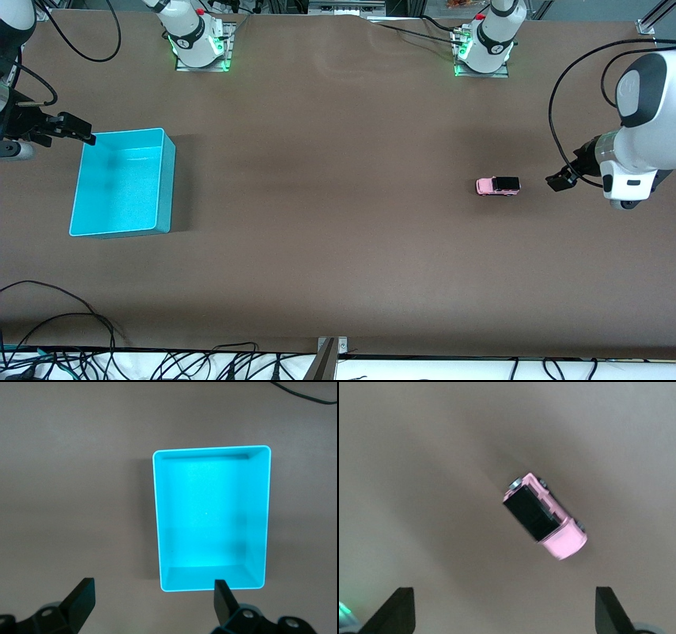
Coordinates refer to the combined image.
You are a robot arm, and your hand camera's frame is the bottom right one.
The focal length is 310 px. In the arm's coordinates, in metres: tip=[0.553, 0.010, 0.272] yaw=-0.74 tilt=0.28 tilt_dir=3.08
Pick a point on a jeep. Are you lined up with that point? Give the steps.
Jeep: at (544, 516)
Going straight down, the gripper lands at: (561, 471)
Gap right in the picture ~ -0.012 m
Gap up in the picture ~ -0.039 m
Picture right, in the arm's axes = (cos(yaw), sin(yaw)) = (cos(-0.74), sin(-0.74)) = (0.738, -0.674)
Picture up, in the arm's axes = (-sin(yaw), cos(yaw)) = (0.674, 0.738)
Move = gap right * picture right + gap up * picture up = -0.012 * (0.738, -0.674) + (-0.039) * (0.674, 0.738) = (-0.035, -0.021) m
New position = tip + move = (0.553, 0.010) + (-0.035, -0.021) = (0.518, -0.011) m
Distance to move = sqrt((-0.035)**2 + (-0.021)**2) = 0.041 m
Lined up (within 0.02 m)? 0.041 >= 0.02, so no
